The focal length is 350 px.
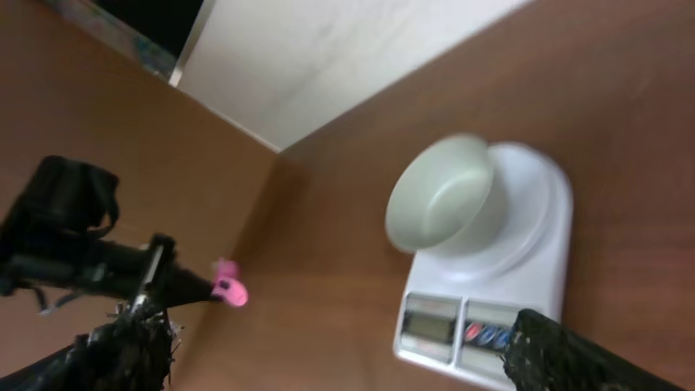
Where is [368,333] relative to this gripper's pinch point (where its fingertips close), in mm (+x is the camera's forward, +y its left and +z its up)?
(322, -29, -130)

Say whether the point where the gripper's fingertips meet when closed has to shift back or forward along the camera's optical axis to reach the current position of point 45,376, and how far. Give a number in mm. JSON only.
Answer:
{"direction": "back", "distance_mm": 36}

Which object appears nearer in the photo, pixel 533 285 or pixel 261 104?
pixel 533 285

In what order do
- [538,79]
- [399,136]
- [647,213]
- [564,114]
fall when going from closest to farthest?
[647,213]
[564,114]
[538,79]
[399,136]

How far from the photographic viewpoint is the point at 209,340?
2.594 feet

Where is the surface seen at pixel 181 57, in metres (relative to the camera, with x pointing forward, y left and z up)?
(0.895, 0.415, 0.353)

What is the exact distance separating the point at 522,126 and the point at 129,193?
890mm

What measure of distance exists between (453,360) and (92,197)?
0.39 m

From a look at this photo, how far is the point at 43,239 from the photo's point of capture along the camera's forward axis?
335mm

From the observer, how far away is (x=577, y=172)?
0.32m

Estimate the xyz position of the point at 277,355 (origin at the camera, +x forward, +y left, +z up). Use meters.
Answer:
(0.547, 0.104, -0.250)

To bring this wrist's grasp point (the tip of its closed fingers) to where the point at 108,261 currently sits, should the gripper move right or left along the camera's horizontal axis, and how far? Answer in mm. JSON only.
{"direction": "left", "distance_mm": 241}

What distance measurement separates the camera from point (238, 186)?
1053 millimetres

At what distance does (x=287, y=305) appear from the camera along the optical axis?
601mm

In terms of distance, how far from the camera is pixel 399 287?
41.9 centimetres

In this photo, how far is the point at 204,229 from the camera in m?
0.97

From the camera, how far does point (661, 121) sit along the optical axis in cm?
28.5

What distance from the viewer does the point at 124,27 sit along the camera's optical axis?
3.163 feet

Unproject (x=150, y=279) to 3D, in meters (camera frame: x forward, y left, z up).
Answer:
(0.365, 0.202, -0.088)

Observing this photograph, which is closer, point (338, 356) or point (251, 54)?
point (338, 356)

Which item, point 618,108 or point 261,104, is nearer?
point 618,108

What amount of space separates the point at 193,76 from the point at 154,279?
29.26 inches

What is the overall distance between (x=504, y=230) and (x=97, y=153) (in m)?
0.94

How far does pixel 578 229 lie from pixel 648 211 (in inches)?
1.89

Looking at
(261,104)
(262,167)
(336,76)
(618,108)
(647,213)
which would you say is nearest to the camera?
(647,213)

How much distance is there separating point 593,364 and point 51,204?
1.404 ft

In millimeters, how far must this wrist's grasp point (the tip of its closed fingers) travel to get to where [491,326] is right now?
237
